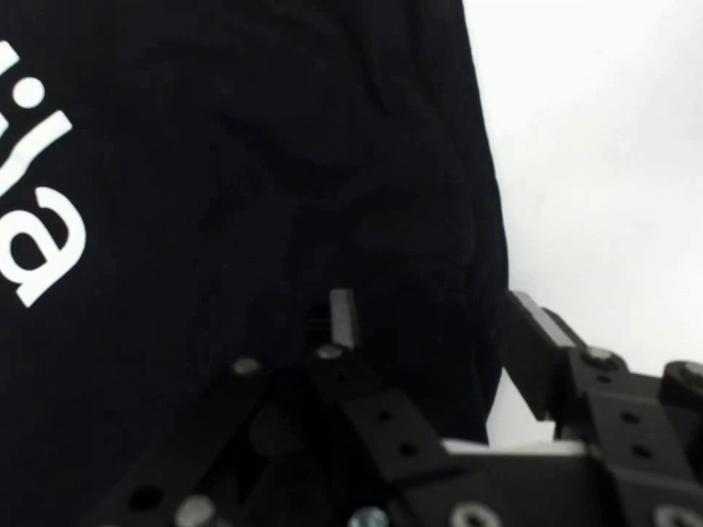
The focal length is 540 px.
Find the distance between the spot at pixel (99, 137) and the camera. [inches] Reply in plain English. Around 8.6 inches.
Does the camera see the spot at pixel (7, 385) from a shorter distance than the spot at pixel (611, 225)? no
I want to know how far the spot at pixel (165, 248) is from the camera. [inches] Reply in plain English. It's 8.5 inches away.
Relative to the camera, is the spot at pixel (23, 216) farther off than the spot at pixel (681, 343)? yes
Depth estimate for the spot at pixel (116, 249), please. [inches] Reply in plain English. The depth is 8.6 inches.
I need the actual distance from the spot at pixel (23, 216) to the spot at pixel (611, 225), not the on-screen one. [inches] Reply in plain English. Best guess: 9.3 inches.
